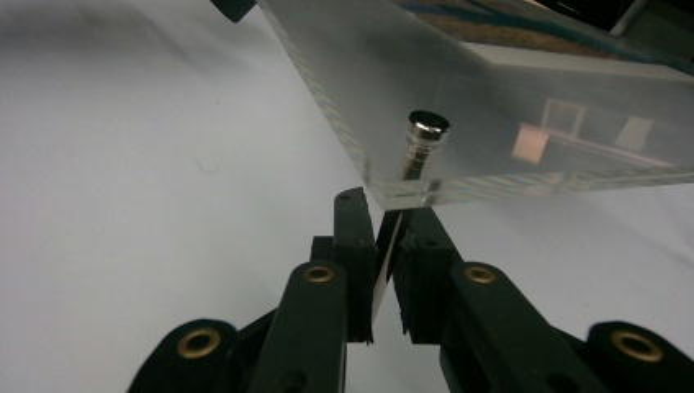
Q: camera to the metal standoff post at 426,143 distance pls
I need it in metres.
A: roughly 0.076 metres
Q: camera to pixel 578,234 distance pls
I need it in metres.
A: roughly 0.197 metres
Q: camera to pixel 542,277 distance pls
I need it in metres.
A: roughly 0.177 metres
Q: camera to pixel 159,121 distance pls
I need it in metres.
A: roughly 0.195 metres
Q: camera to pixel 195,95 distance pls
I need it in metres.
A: roughly 0.212 metres
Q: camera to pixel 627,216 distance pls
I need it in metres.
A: roughly 0.212 metres
